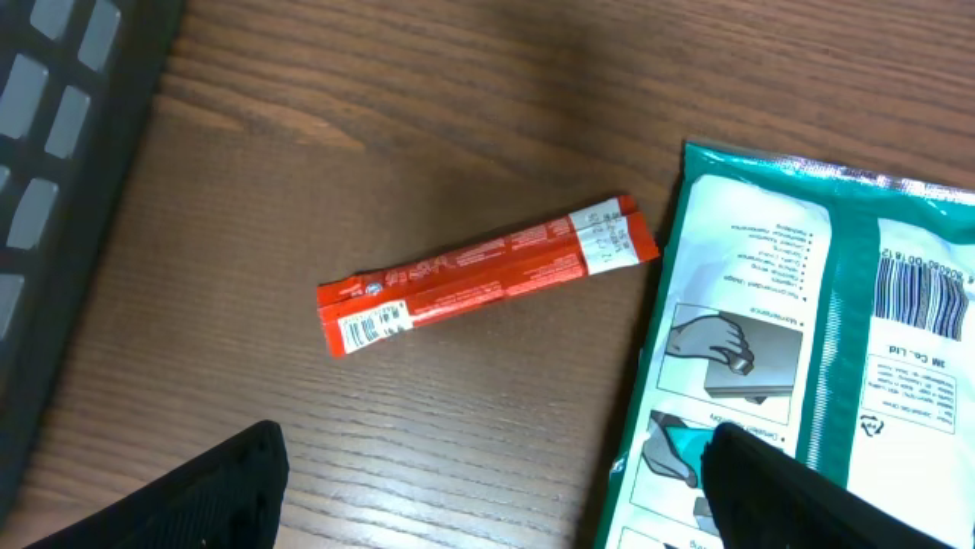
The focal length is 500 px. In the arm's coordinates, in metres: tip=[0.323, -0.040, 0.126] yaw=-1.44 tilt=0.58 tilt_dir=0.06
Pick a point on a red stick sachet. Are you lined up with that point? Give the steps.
Red stick sachet: at (488, 275)
Spot straight below the gripper: (473, 382)
Error right in the image ≈ 0.005 m
Error up in the image ≈ 0.049 m
Image right, in the arm's axes = (cos(yaw), sin(yaw)) = (cos(-1.44), sin(-1.44)) = (0.130, -0.991)
Image up, in the arm's axes = (-sin(yaw), cos(yaw)) = (0.991, 0.130)
Move = error right × image right + error up × image up = 0.005 × (0.130, -0.991) + 0.049 × (0.991, 0.130) = (0.049, 0.001) m
Target = tip + move = (0.323, -0.040) + (0.049, 0.001) = (0.372, -0.039) m
Distance to move = √(0.049² + 0.001²) = 0.049 m
Lined up (within 0.02 m)? 0.049 ≥ 0.02, so no
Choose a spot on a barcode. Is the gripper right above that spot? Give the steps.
Barcode: at (922, 290)
Spot straight below the gripper: (473, 382)
Error right in the image ≈ 0.185 m
Error up in the image ≈ 0.042 m
Image right, in the arm's axes = (cos(yaw), sin(yaw)) = (cos(-1.44), sin(-1.44)) = (0.130, -0.991)
Image up, in the arm's axes = (-sin(yaw), cos(yaw)) = (0.991, 0.130)
Move = error right × image right + error up × image up = 0.185 × (0.130, -0.991) + 0.042 × (0.991, 0.130) = (0.066, -0.178) m
Target = tip + move = (0.323, -0.040) + (0.066, -0.178) = (0.389, -0.218) m
Distance to move = √(0.066² + (-0.178)²) = 0.190 m
Lined up (within 0.02 m)? 0.190 ≥ 0.02, so no
